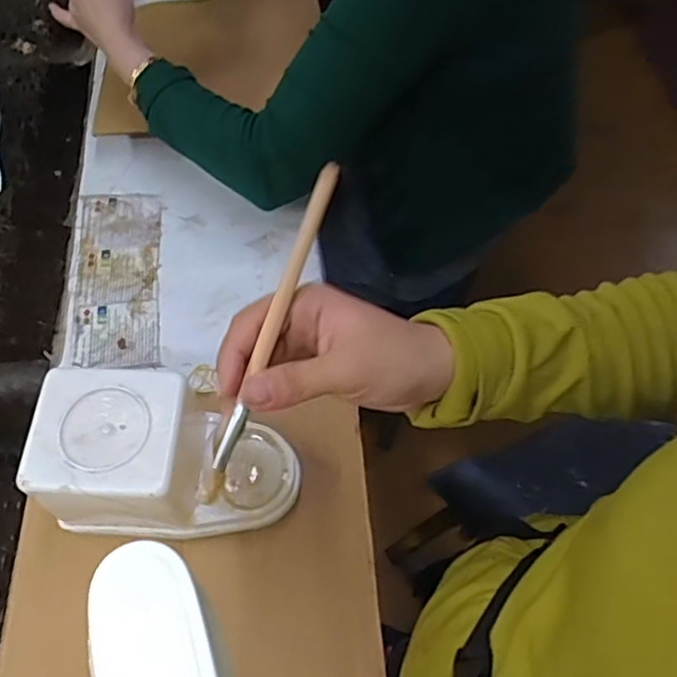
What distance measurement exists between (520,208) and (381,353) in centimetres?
56.7

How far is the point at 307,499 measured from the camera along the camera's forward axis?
518 millimetres

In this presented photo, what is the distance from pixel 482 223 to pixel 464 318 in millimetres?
517

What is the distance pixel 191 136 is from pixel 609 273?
1638 millimetres

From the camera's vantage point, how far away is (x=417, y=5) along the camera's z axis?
558 millimetres

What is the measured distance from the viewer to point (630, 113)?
1745 mm

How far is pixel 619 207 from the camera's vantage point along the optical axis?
6.105 ft

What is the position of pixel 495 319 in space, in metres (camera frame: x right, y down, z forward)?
(0.082, -0.010, 0.345)

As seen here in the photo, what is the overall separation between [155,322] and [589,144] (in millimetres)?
1511

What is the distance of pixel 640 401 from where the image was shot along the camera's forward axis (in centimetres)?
39.5

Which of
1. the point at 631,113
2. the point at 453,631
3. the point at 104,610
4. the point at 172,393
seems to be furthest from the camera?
the point at 631,113

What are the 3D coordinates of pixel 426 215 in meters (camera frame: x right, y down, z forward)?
(0.108, -0.154, 0.810)

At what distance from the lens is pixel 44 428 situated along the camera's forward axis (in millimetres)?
429

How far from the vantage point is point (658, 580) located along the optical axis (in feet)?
0.79

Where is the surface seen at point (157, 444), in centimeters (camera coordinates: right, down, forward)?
(-12.8, 7.5, 42.7)

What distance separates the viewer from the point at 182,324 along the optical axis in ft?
1.99

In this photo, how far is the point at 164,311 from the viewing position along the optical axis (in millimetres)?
608

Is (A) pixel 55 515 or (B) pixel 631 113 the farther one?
(B) pixel 631 113

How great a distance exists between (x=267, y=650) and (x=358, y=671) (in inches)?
2.67

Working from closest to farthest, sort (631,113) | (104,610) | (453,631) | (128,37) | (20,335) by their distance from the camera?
(104,610)
(453,631)
(128,37)
(20,335)
(631,113)

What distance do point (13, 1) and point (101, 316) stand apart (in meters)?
0.61

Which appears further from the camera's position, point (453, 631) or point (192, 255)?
point (192, 255)

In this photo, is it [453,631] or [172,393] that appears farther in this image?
[172,393]
